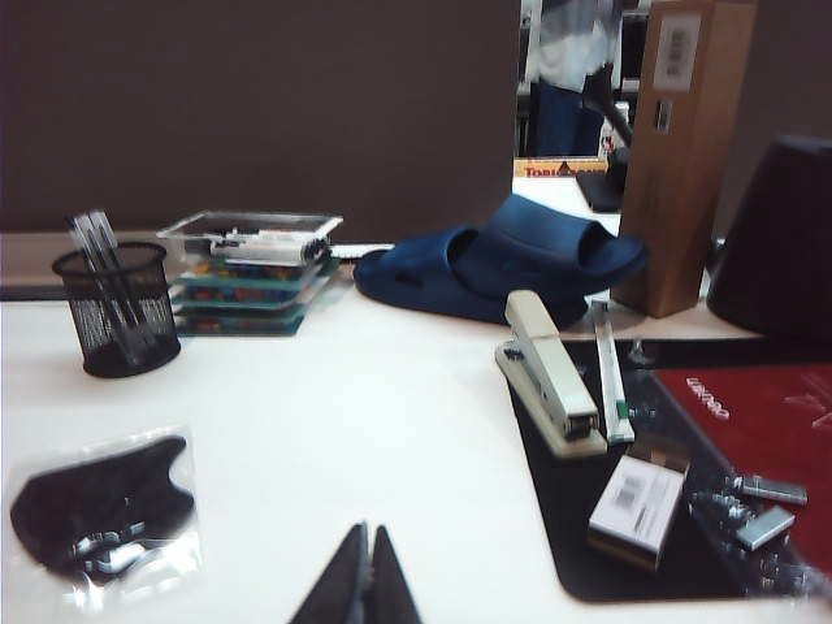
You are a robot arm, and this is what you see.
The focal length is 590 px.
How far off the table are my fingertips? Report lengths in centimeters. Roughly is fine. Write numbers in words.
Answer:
Nineteen centimetres
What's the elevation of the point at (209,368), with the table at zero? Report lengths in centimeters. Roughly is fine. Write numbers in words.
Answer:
Zero centimetres
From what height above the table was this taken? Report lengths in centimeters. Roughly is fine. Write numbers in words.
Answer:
Twenty-six centimetres
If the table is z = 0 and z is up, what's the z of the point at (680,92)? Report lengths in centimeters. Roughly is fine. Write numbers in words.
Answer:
Twenty-two centimetres
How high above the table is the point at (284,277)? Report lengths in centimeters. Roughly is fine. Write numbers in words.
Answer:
Four centimetres
